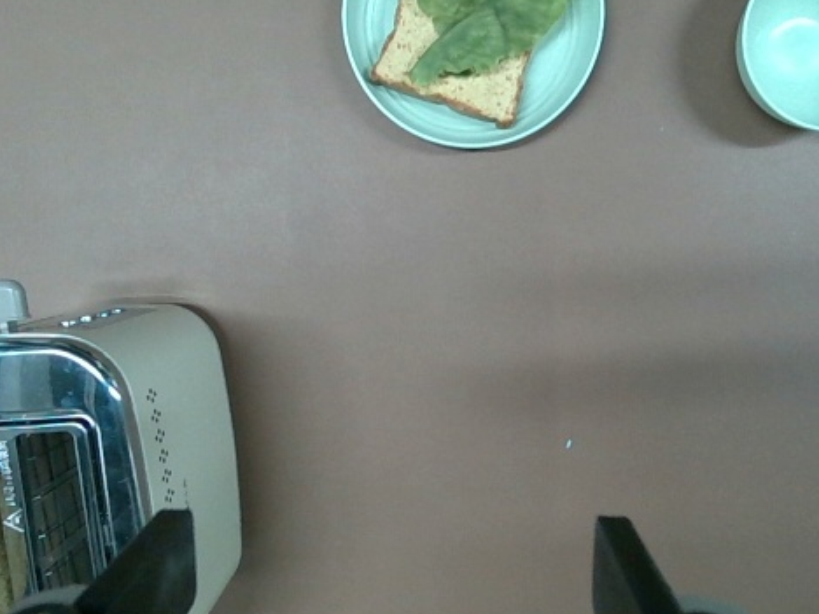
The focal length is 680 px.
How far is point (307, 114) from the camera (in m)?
0.545
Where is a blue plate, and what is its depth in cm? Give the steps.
Pixel: (562, 62)
Edges: (342, 13), (604, 13)
Apparent span = 604 - 342 = 262 px
Physical span ~ 20.1 cm
Depth = focal length * physical span / apparent span = 680 * 20.1 / 262 = 52.2 cm
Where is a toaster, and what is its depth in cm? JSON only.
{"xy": [95, 410], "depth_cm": 39.3}
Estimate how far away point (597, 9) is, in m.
0.515
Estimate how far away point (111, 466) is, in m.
0.396
